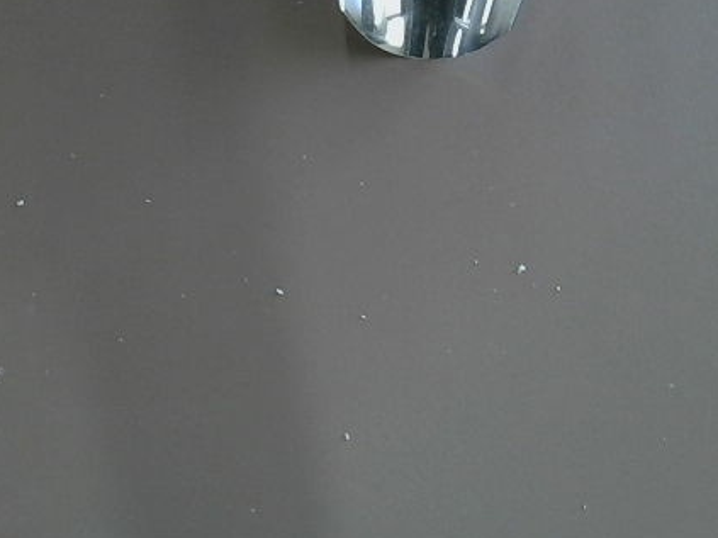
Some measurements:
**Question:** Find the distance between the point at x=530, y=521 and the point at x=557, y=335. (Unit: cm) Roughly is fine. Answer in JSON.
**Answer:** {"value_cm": 8}

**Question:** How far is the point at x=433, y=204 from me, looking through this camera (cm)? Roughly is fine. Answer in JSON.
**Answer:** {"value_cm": 33}

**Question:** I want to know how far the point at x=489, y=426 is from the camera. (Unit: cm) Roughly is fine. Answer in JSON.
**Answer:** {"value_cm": 34}

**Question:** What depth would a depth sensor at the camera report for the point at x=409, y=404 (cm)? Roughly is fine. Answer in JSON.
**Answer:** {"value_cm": 34}

